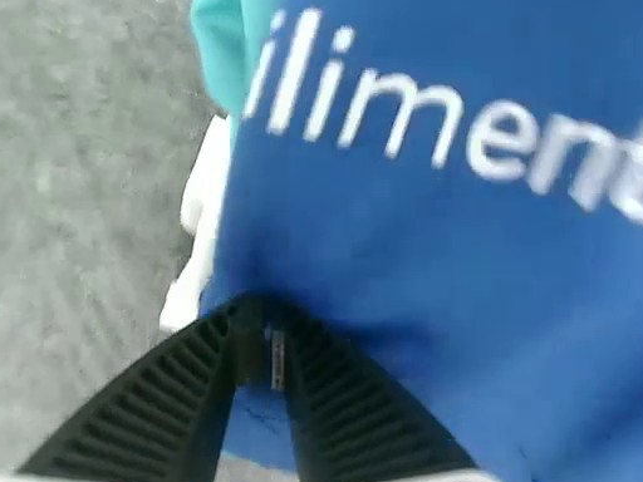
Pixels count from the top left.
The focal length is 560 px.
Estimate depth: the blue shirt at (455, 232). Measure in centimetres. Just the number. 11.2
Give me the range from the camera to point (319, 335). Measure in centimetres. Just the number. 11.6
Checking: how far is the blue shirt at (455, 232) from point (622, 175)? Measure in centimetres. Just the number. 3.3
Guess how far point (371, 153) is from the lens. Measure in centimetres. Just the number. 10.5
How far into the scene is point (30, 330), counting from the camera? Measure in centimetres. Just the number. 19.3
